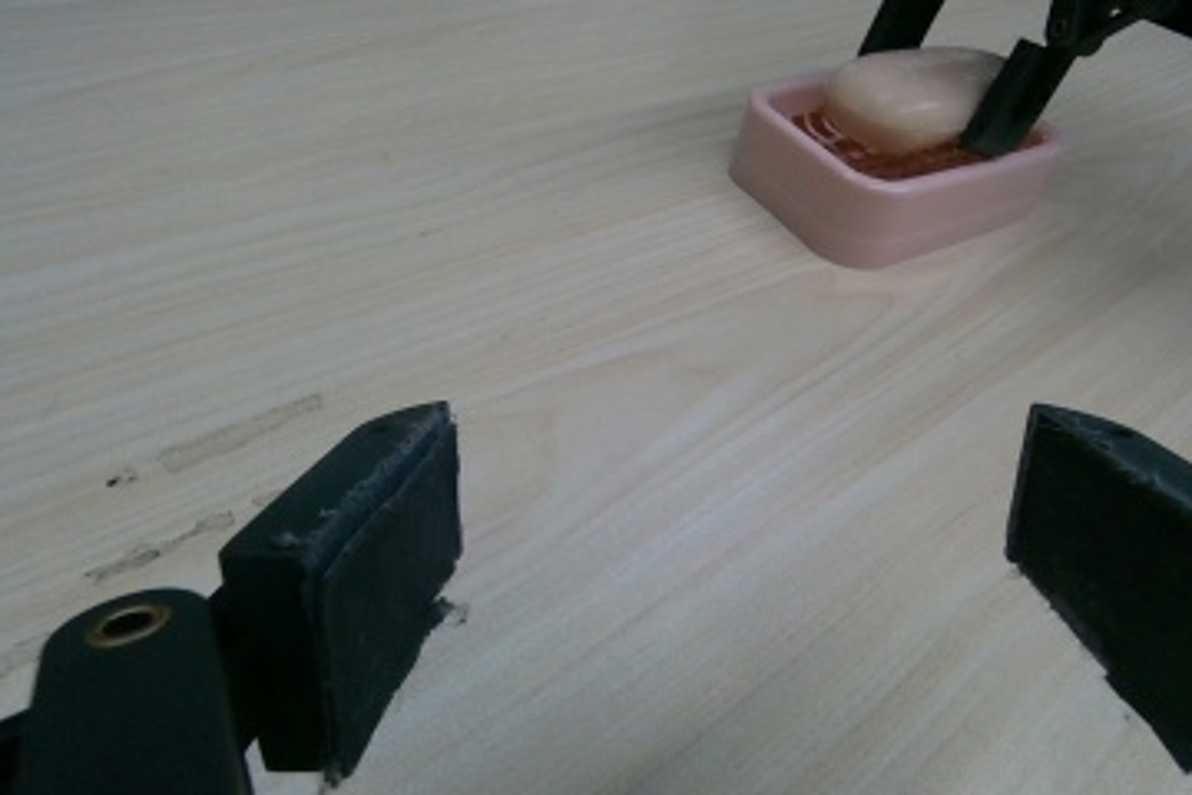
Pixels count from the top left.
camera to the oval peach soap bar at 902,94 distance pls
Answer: approx. 26.2 centimeters
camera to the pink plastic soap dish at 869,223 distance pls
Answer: approx. 25.9 centimeters
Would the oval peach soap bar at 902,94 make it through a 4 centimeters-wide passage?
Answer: no
